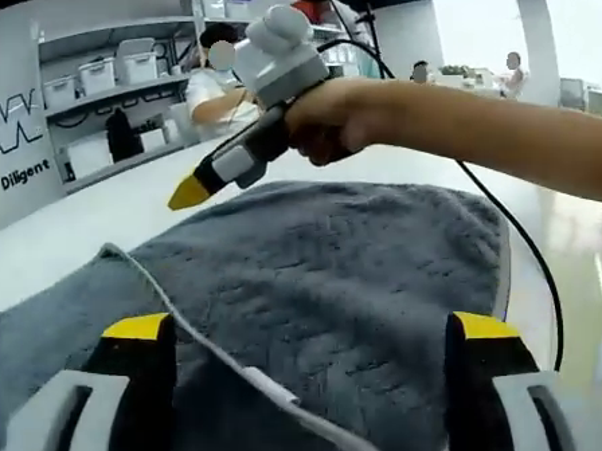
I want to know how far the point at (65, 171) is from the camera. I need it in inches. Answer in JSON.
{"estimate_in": 68.1}
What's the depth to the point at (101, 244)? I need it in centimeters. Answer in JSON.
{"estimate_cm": 33.3}
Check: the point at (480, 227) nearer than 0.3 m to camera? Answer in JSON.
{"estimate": true}
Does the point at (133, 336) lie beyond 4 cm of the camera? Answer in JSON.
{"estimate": true}
